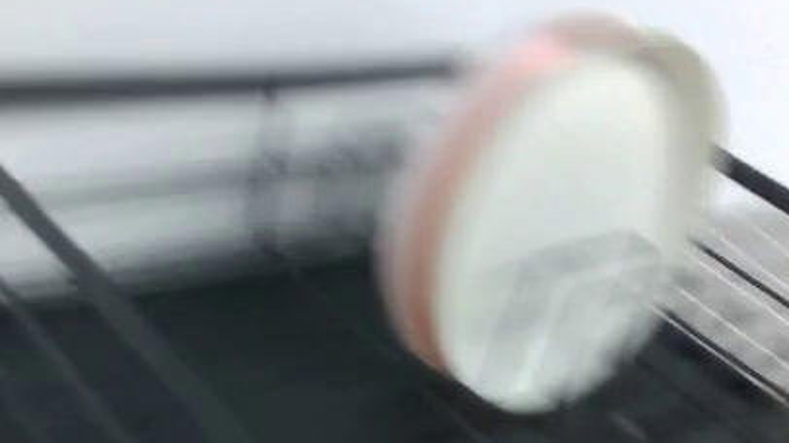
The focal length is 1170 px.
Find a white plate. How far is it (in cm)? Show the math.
Position in the image: (535, 234)
Edge pixels: (445, 370), (677, 41)
Size in the image = √((677 − 445)² + (370 − 41)²) = 403 px
True size ≈ 17.6 cm
Depth = focal length × true size / size in the image = 1170 × 17.6 / 403 = 51.1 cm
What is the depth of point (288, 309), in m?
0.614
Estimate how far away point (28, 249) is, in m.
0.580
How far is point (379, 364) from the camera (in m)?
0.591
